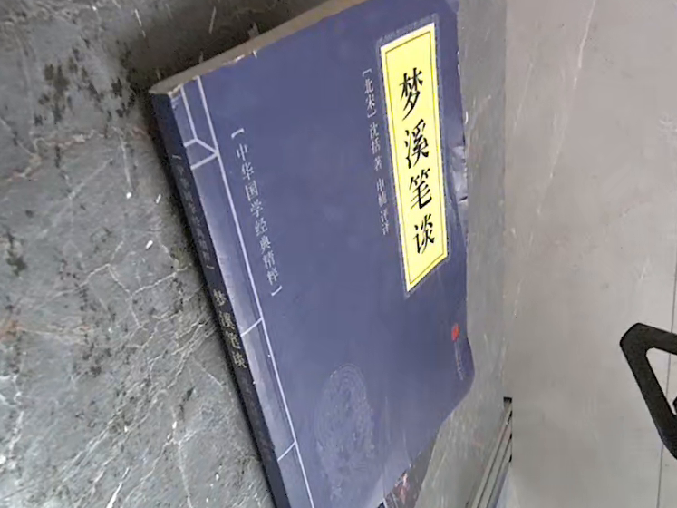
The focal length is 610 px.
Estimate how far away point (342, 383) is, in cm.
22.7
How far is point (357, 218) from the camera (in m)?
0.214
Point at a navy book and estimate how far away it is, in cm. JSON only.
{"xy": [315, 126], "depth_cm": 18.6}
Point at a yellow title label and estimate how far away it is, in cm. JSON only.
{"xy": [406, 54], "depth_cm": 21.3}
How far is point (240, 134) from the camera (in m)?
0.163
